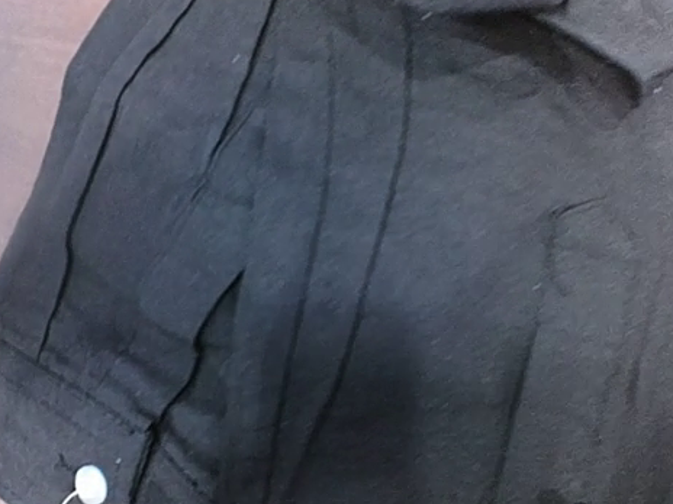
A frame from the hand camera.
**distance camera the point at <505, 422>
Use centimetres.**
11.0cm

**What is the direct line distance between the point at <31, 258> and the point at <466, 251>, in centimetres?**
13.6cm

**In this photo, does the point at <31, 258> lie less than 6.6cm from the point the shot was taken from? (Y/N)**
N

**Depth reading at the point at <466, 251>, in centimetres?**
12.6cm

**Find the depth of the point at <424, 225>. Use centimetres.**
12.8cm

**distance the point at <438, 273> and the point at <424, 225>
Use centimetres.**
1.4cm

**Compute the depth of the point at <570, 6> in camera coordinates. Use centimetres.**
11.9cm

